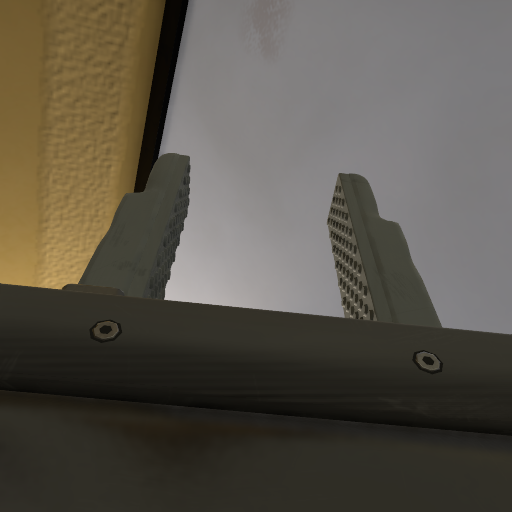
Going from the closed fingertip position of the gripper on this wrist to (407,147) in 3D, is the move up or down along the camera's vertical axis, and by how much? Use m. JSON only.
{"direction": "up", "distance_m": 0.093}

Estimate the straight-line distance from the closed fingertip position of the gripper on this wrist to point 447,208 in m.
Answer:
0.372

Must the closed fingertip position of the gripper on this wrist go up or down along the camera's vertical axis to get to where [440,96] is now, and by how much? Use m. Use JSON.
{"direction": "up", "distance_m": 0.134}

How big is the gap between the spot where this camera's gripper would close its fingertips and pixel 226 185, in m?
0.583

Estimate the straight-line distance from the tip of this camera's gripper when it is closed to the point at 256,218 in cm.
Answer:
53.9

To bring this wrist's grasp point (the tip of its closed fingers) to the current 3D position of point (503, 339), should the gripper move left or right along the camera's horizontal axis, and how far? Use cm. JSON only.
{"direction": "right", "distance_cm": 4.1}

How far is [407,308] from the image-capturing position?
102mm

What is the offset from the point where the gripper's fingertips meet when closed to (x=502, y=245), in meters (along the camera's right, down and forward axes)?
(0.234, 0.013, 0.284)

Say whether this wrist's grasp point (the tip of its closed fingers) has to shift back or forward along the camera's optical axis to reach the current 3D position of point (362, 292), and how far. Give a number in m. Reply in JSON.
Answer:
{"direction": "back", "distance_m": 0.051}

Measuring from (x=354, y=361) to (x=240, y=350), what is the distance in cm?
1.8

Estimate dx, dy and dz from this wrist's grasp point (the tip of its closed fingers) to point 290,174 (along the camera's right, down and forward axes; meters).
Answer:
(0.045, -0.087, 0.468)

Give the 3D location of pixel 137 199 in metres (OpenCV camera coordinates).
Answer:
(-0.032, -0.015, 0.127)

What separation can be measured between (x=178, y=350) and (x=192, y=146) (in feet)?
2.445

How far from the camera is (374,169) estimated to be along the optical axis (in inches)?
20.96

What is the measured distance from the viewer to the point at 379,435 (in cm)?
6.1

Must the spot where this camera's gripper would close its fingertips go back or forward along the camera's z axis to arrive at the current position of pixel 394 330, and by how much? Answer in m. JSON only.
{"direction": "back", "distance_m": 0.084}

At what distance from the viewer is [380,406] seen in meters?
0.066

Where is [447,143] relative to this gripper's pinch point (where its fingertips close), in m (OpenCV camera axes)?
(0.189, -0.089, 0.302)

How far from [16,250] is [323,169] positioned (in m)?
0.680

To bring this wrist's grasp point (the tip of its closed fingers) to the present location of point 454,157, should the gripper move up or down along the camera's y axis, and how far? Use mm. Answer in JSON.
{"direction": "up", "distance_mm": 75}
